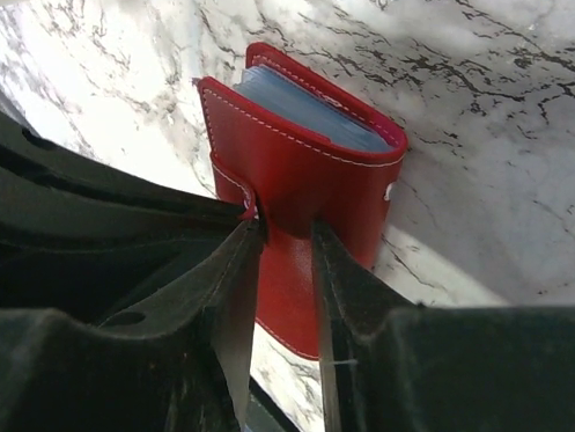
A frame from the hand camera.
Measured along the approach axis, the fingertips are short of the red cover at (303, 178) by 0.7 cm.
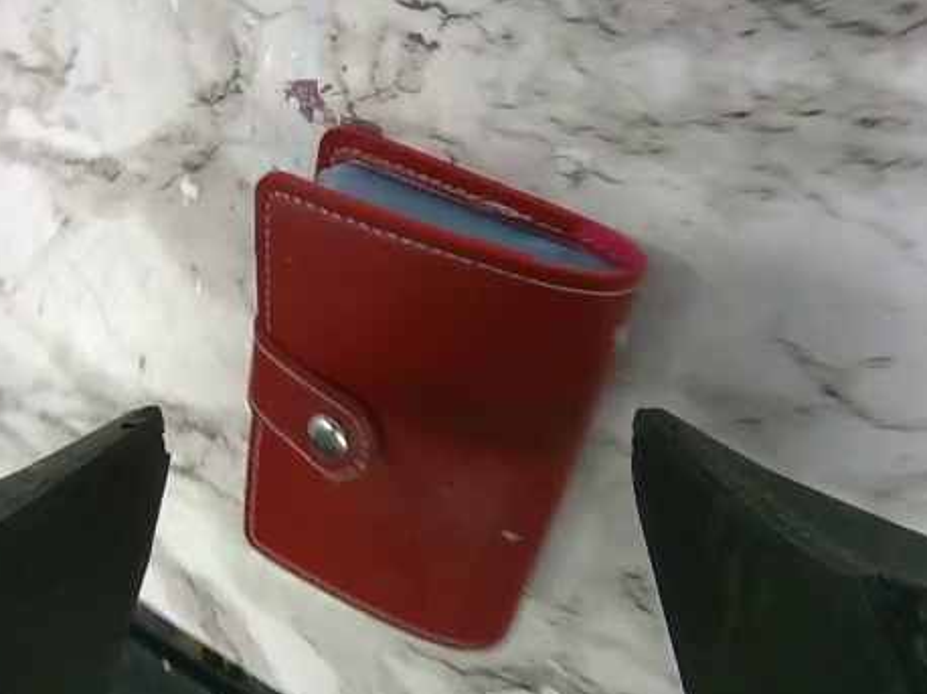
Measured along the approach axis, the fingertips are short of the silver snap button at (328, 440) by 1.1 cm.
